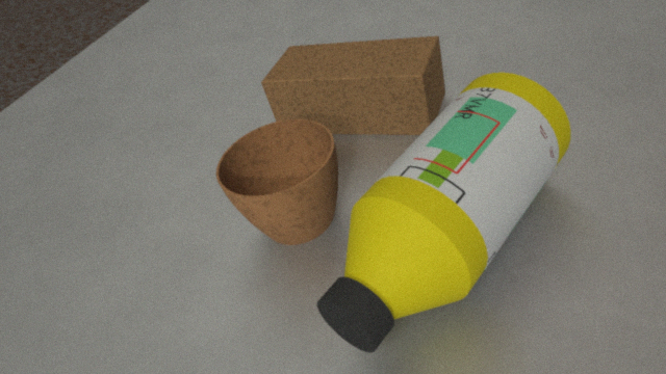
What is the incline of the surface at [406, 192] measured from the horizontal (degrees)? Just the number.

2

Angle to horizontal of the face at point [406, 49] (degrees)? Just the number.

0

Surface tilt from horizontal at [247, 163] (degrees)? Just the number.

80

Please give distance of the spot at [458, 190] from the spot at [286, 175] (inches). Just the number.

5.3

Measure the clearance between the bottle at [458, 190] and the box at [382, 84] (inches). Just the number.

1.2

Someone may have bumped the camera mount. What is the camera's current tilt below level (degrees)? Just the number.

39

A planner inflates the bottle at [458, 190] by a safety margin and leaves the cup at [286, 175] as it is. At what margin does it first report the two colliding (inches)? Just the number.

1.1

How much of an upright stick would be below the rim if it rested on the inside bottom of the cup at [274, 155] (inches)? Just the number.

1.9

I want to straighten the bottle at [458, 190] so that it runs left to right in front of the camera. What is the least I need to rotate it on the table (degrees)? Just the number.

50

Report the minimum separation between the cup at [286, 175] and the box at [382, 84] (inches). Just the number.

2.0

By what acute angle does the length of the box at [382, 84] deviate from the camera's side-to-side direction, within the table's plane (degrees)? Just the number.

20

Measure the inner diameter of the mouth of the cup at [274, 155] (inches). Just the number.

2.5

